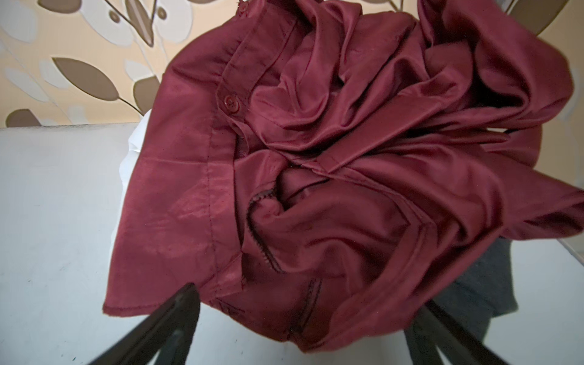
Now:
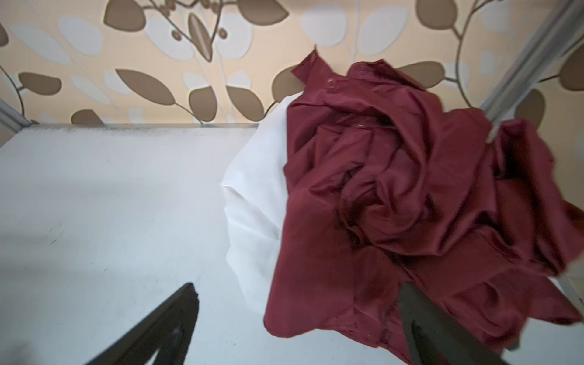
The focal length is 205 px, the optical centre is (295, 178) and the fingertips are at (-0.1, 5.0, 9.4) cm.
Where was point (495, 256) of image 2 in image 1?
[420, 100]
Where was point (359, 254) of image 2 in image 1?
[244, 159]
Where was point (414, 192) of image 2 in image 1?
[313, 57]
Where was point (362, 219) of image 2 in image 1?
[248, 110]
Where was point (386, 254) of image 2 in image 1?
[282, 156]
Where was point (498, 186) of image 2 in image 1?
[428, 50]
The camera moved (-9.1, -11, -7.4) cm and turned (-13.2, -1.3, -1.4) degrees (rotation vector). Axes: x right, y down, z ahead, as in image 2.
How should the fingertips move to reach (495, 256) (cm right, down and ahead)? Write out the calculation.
Same point in image 1: (420, 100)
Lens distortion: small
With the camera's turn undone = (420, 100) rotated by (13.2, 1.3, 1.4) degrees = (446, 42)
Parallax in y = 42 - 256 = -214 px
Pixels from centre = 42 - 178 = -136 px
Depth = (focal length * move down - pixels from centre * move ahead) / parallax = (205 * (-11) - (-136) * (-7.4)) / (-214) = (-2255 - 1006.4) / (-214) = -3261.4 / (-214) = 15.2 cm
Right of the camera ~ 14.9 cm
Down from the camera ~ 5.5 cm
Offset = (right, down, depth) - fingertips = (14.9, 5.5, 15.2) - (-0.1, 5.0, 9.4) = (15.0, 0.5, 5.8) cm
Between the fingers? no
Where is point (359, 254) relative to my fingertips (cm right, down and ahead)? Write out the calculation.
Same point in image 1: (244, 159)
Lens distortion: small
With the camera's turn undone = (244, 159) rotated by (13.2, 1.3, 1.4) degrees = (248, 108)
Parallax in y = 108 - 254 = -146 px
Pixels from centre = 108 - 178 = -70 px
Depth = (focal length * move down - pixels from centre * move ahead) / parallax = (205 * (-11) - (-70) * (-7.4)) / (-146) = (-2255 - 518) / (-146) = -2773 / (-146) = 19.0 cm
Right of the camera ~ 5.9 cm
Down from the camera ~ 6.6 cm
Offset = (right, down, depth) - fingertips = (5.9, 6.6, 19.0) - (-0.1, 5.0, 9.4) = (6.0, 1.6, 9.6) cm
Between the fingers? no
